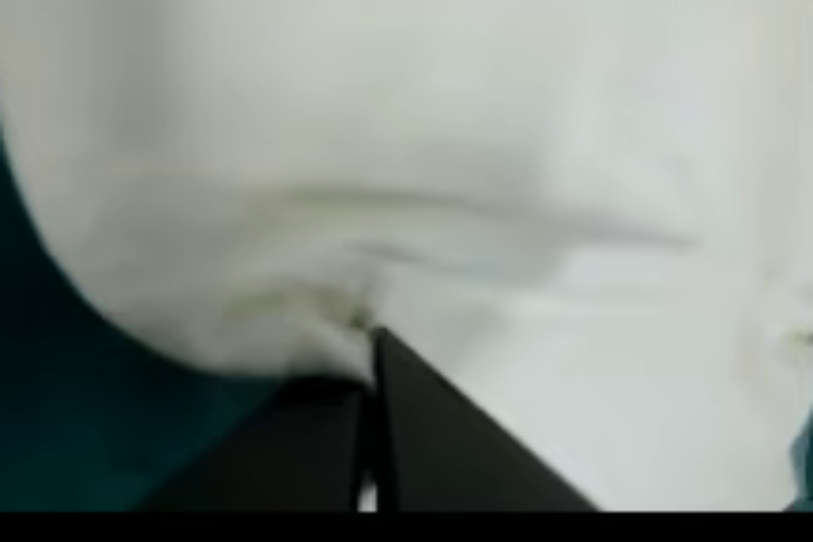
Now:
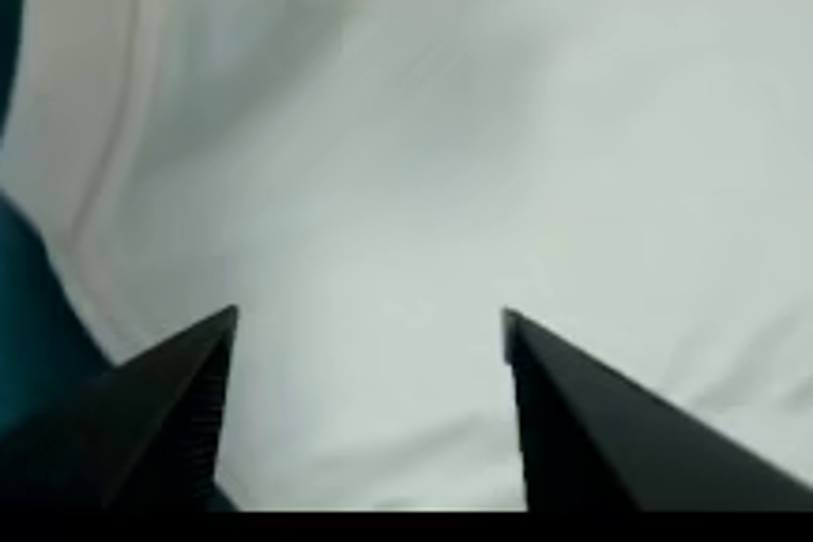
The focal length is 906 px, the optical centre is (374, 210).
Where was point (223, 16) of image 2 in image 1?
out of view
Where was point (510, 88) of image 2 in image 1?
out of view
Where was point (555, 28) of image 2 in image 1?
out of view
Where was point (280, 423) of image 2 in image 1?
out of view
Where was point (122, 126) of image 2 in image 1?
out of view
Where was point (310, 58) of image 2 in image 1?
out of view
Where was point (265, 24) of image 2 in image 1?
out of view
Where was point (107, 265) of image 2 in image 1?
out of view
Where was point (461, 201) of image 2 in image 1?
out of view
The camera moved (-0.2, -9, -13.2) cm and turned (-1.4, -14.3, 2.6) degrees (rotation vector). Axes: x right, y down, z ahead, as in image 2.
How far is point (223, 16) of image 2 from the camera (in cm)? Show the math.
In image 1: out of view, so can't triangulate
Depth ~ 24.2 cm
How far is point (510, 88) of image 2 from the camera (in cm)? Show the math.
In image 1: out of view, so can't triangulate
Depth ~ 28.2 cm
